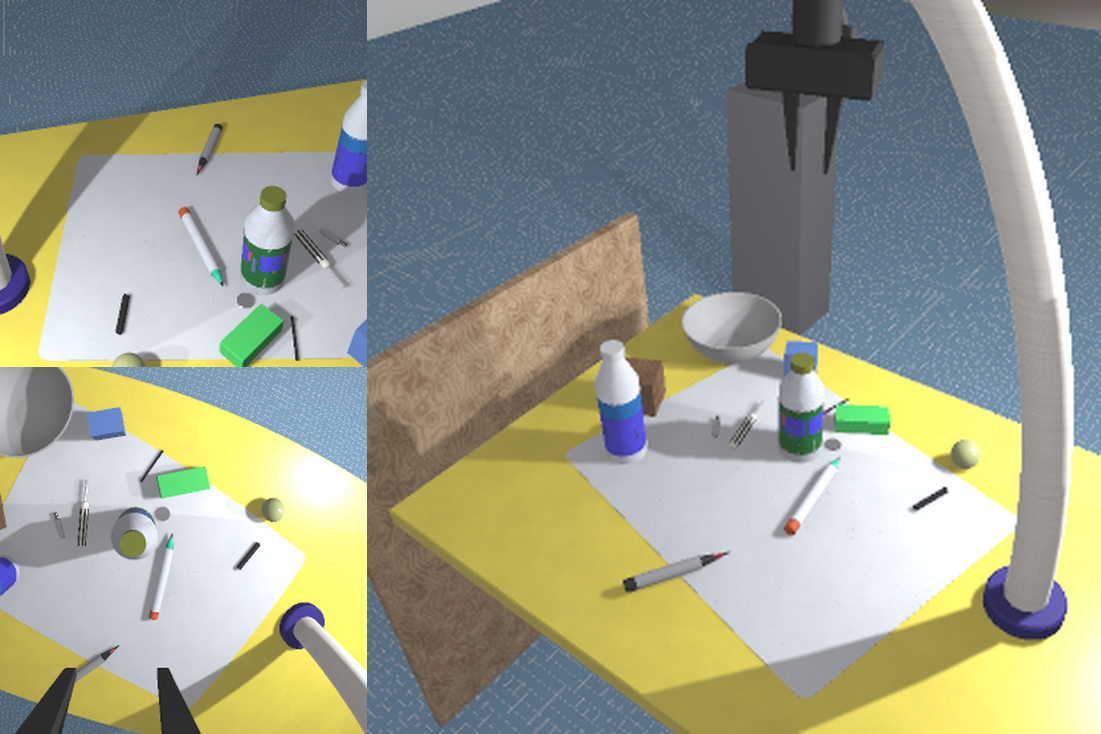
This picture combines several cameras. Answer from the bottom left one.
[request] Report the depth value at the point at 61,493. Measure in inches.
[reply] I'd say 19.5 inches.
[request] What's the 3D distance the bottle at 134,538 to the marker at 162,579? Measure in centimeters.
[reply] It's about 17.2 centimeters.
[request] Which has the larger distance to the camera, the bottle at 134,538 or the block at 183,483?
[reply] I think the block.
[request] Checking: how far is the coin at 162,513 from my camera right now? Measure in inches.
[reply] Roughly 20.5 inches from the viewpoint.
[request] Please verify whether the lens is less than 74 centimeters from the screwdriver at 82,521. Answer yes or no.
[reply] Yes.
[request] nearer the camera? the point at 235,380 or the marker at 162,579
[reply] I'd say the marker at 162,579.
